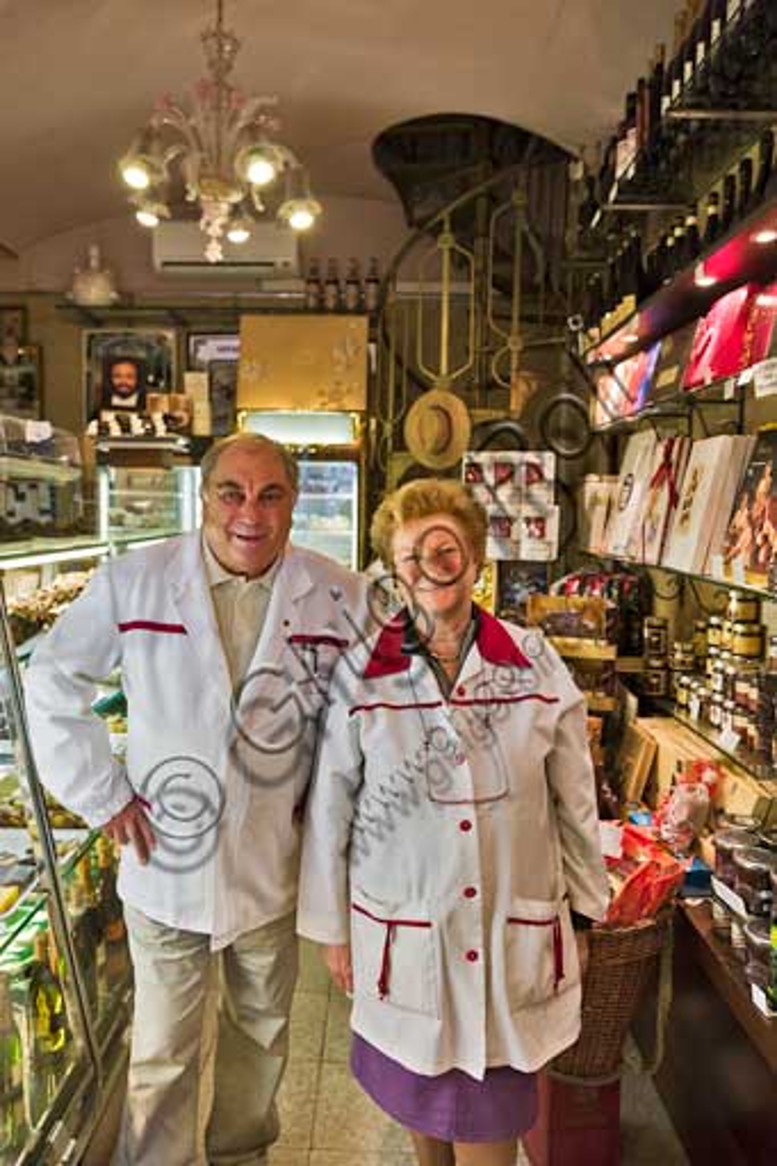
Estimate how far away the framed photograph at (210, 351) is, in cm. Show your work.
Opposite edges: (187, 351), (239, 351)
Physical span ≈ 36.3 cm
Apparent span = 239 - 187 = 52 px
Focal length ≈ 930 px
Depth = focal length · physical span / apparent span = 930 · 36.3 / 52 = 649.2 cm
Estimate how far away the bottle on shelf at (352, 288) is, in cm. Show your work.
Opposite edges: (352, 258), (352, 312)
Physical span ≈ 35.6 cm
Apparent span = 312 - 258 = 54 px
Depth = focal length · physical span / apparent span = 930 · 35.6 / 54 = 613.1 cm
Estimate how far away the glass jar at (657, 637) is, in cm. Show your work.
Opposite edges: (655, 616), (655, 658)
Physical span ≈ 15.4 cm
Apparent span = 658 - 616 = 42 px
Depth = focal length · physical span / apparent span = 930 · 15.4 / 42 = 341.0 cm
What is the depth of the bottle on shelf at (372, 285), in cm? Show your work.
Opposite edges: (372, 257), (372, 313)
Physical span ≈ 36.9 cm
Apparent span = 313 - 257 = 56 px
Depth = focal length · physical span / apparent span = 930 · 36.9 / 56 = 612.8 cm
